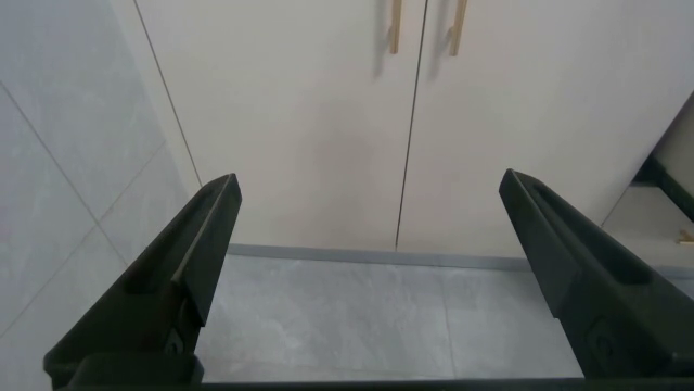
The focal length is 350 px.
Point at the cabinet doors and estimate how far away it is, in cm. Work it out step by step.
Position in the image: (422, 129)
Edge pixels: (412, 129), (666, 129)
Apparent size = 666 - 412 = 254 px
Actual size ≈ 37.3 cm
Depth = focal length * actual size / apparent size = 350 * 37.3 / 254 = 51.4 cm
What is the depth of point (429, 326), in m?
0.752
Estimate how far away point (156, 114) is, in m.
0.577
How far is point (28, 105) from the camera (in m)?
0.364
